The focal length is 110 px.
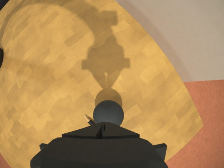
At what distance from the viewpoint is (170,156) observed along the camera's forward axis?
240 mm

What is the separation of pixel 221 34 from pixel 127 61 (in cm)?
38.0

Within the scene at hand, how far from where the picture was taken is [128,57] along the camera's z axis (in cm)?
24.5

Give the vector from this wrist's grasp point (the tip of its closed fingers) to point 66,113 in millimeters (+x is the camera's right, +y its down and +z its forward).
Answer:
(-100, 11, 98)

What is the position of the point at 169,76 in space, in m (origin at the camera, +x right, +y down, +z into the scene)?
(0.144, -0.019, 0.245)

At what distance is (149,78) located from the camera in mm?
244

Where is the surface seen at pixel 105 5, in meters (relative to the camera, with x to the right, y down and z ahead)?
(-0.018, -0.218, 0.247)

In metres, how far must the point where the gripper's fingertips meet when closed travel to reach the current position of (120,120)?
0.055

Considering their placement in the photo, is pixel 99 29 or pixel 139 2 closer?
pixel 99 29

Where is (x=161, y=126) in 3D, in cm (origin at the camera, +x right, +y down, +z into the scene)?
(12.5, 10.9, 24.2)

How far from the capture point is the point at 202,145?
111.8 cm

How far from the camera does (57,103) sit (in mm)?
241

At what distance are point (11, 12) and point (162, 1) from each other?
677mm

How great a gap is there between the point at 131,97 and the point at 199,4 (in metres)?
0.415

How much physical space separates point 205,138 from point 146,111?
1838 millimetres

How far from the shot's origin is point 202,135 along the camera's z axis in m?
1.121

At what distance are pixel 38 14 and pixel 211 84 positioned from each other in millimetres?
1938

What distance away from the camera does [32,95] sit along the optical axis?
0.791 feet

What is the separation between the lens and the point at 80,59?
0.244 metres

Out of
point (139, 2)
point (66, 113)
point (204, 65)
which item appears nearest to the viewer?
point (66, 113)

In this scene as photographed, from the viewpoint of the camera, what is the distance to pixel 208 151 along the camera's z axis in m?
1.115

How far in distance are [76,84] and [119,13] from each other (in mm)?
213

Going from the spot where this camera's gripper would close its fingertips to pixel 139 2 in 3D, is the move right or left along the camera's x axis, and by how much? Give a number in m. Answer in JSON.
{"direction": "right", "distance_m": 0.171}

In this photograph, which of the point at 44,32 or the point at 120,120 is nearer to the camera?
the point at 120,120

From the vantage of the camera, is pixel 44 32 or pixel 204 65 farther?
pixel 204 65

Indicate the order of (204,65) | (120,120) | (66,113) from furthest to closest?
(204,65), (66,113), (120,120)
